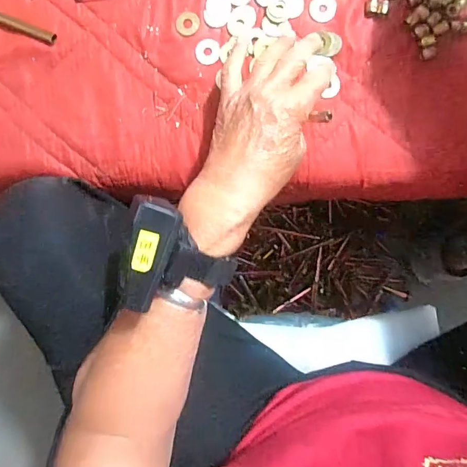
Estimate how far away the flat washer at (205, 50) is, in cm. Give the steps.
Endpoints: (207, 38), (207, 65)
Real size ≈ 2.4 cm
Size in the image = 65 − 38 = 27 px
Focal length ≈ 410 px
Depth = focal length × real size / size in the image = 410 × 2.4 / 27 = 36.4 cm
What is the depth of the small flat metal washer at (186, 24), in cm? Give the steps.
Endpoints: (187, 11), (187, 37)
Real size ≈ 2.3 cm
Size in the image = 37 − 11 = 26 px
Depth = focal length × real size / size in the image = 410 × 2.3 / 26 = 36.3 cm
